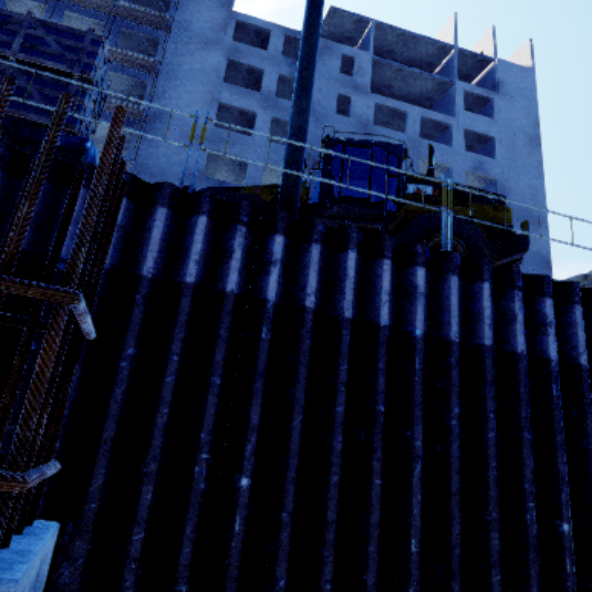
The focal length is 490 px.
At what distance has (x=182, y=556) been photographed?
5.01 m

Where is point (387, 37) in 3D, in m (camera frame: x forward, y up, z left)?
(42.28, 23.09, -8.02)

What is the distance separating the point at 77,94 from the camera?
681 cm

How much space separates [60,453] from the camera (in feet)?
16.0

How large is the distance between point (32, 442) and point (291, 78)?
39371 millimetres

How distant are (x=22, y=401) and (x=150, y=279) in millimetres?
1809

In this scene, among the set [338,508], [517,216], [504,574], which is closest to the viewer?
[338,508]

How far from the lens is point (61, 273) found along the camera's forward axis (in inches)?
208

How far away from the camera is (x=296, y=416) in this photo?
5714mm

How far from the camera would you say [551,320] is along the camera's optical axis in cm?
721

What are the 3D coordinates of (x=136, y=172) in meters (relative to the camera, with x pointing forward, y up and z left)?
(30.60, 8.18, 10.47)

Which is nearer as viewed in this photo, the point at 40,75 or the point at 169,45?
the point at 40,75

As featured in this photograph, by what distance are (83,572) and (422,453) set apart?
12.6ft

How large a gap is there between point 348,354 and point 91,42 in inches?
239

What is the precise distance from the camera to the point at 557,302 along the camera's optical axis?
7513 millimetres

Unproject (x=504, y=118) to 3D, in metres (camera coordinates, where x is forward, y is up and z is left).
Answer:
(42.14, 15.36, -17.58)

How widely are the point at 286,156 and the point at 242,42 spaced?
3718 cm

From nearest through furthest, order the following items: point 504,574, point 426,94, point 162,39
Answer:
point 504,574, point 162,39, point 426,94

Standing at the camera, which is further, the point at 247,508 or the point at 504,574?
the point at 504,574

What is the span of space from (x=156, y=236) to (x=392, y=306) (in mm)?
3151

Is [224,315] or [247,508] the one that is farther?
[224,315]

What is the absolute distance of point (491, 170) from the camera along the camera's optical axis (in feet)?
132

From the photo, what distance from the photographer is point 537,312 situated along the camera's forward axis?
23.8 feet
